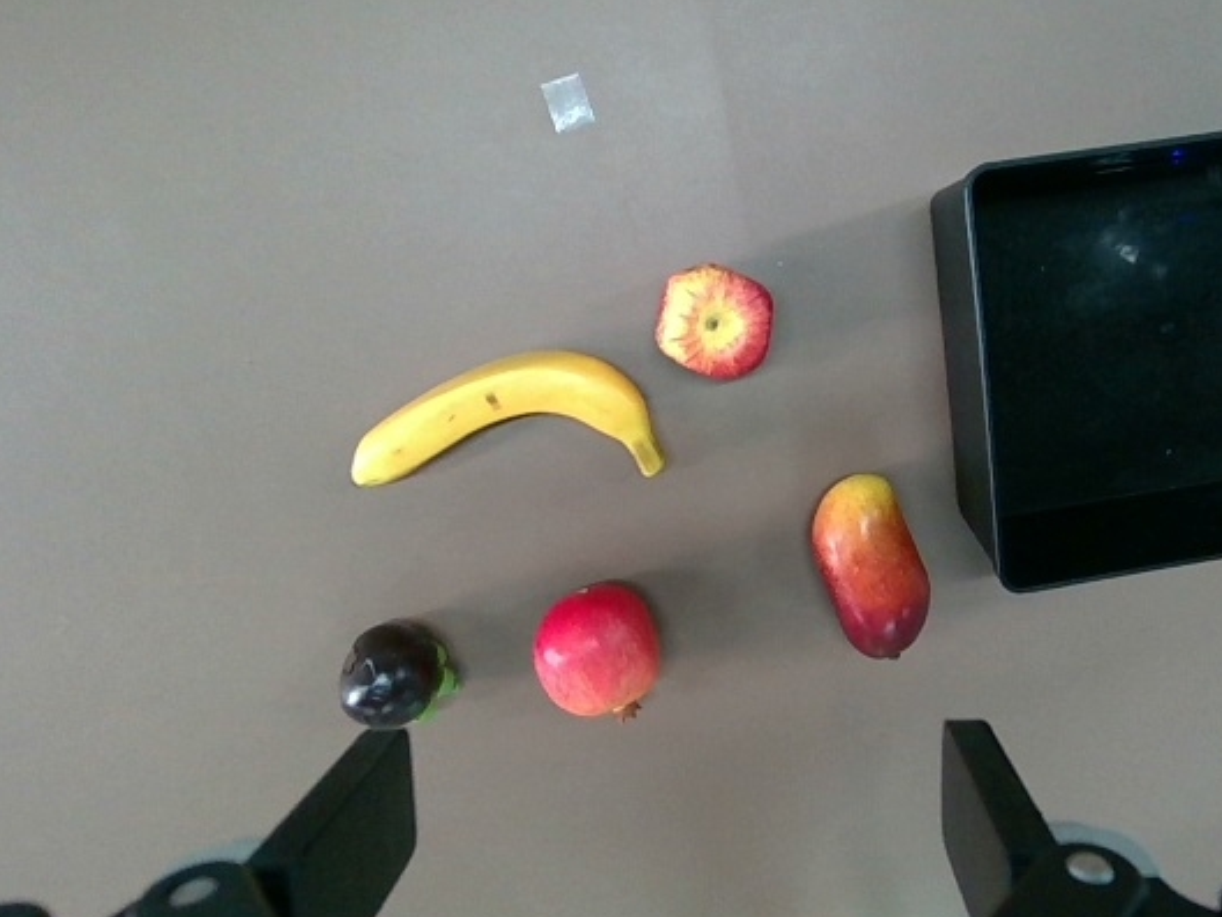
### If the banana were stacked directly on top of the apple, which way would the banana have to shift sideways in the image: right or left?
right

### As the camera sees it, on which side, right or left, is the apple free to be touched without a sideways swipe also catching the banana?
right

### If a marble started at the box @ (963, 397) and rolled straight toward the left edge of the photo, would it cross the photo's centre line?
yes

